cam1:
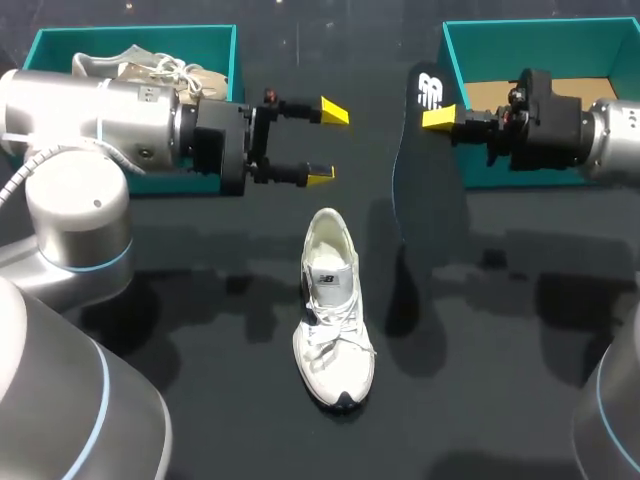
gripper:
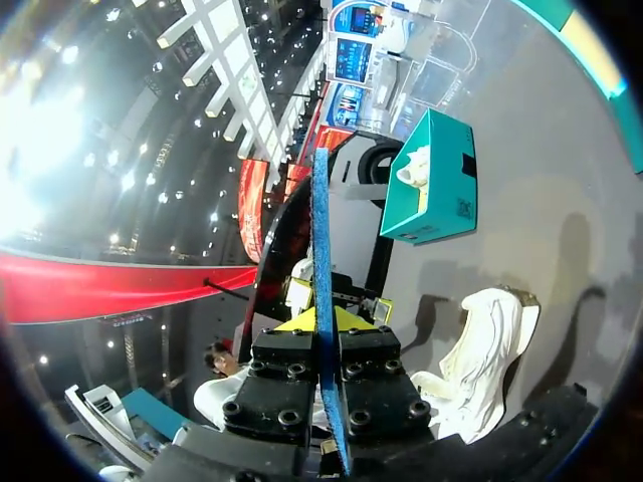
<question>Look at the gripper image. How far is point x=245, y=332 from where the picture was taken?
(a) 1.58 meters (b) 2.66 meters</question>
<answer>b</answer>
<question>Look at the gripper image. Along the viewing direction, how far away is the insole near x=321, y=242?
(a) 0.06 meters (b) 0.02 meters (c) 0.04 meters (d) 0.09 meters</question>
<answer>d</answer>
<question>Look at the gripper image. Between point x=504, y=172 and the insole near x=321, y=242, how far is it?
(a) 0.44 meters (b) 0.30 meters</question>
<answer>a</answer>
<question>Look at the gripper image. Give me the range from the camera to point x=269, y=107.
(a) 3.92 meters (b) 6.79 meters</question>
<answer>b</answer>
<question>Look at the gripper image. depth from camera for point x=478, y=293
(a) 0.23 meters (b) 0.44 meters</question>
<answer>a</answer>
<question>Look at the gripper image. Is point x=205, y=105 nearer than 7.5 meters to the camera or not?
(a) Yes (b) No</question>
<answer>a</answer>
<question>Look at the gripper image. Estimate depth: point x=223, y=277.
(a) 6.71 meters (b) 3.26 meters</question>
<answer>a</answer>
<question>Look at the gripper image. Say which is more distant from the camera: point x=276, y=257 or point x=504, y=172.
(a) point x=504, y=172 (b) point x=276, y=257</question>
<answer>b</answer>
